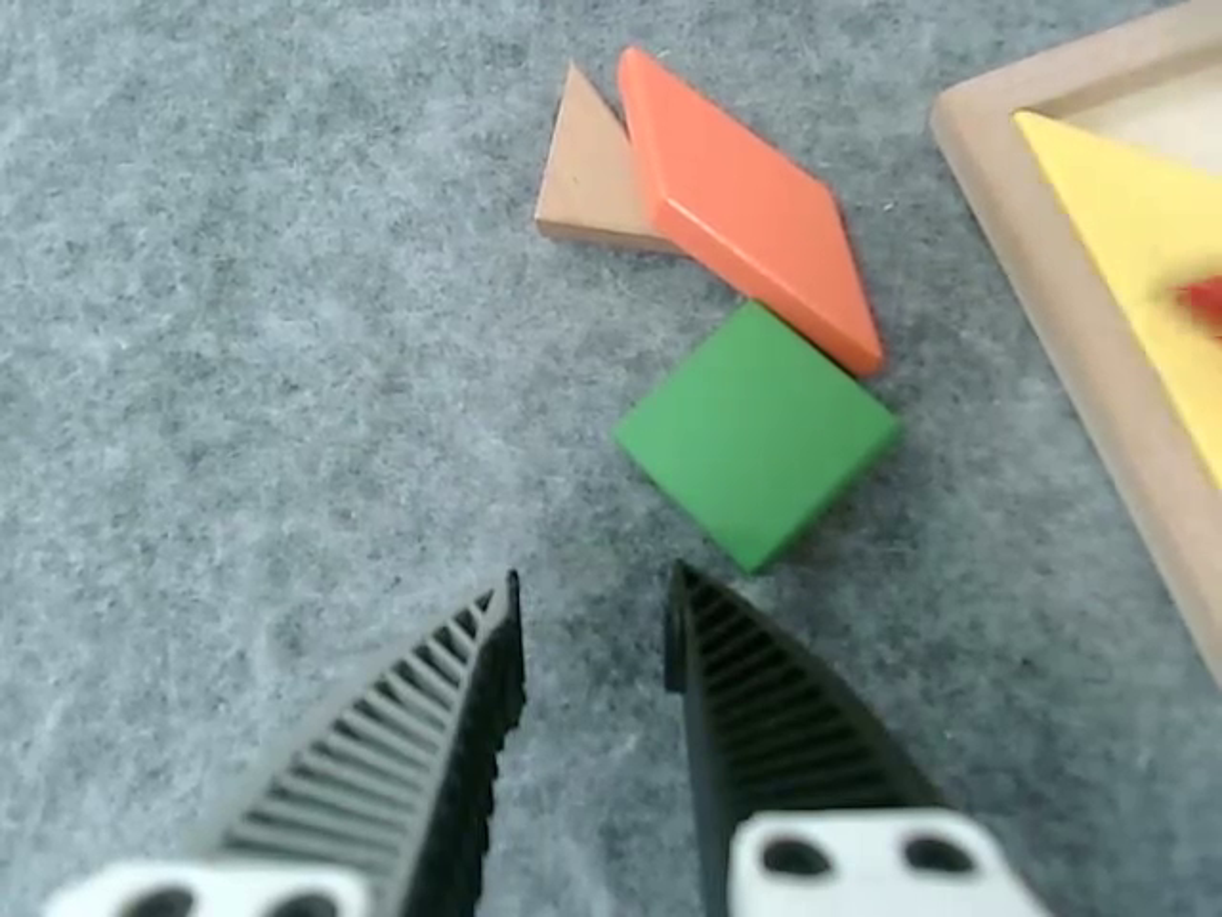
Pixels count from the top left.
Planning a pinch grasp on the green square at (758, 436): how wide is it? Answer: 3.3cm
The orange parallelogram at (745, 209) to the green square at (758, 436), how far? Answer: 4.0cm
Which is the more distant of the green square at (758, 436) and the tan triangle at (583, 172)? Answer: The tan triangle
